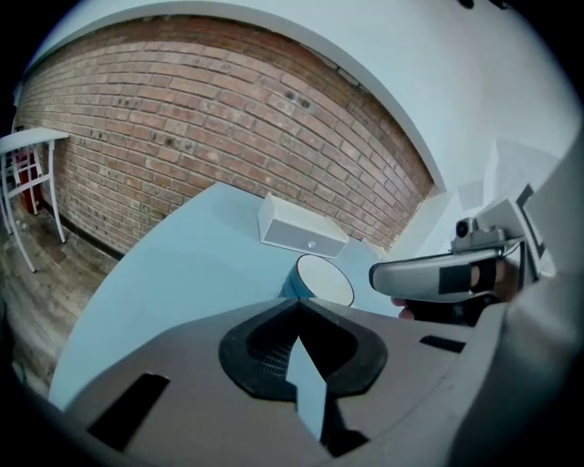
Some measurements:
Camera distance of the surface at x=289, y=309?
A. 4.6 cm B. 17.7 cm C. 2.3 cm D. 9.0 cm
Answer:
D
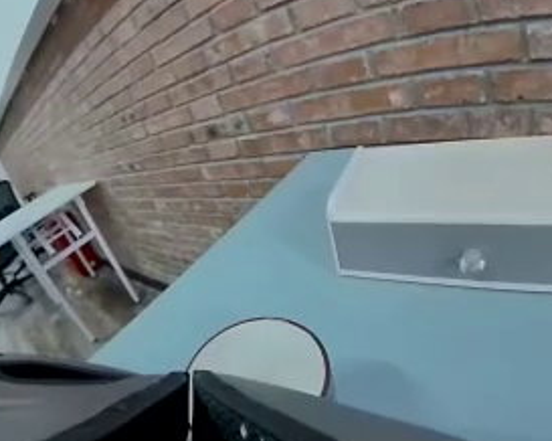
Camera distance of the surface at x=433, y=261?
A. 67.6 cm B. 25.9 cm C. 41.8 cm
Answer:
B
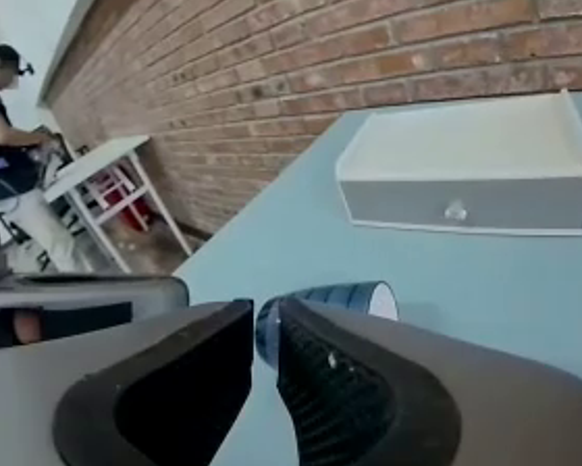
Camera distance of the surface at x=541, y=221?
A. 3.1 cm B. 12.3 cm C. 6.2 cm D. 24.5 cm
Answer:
D
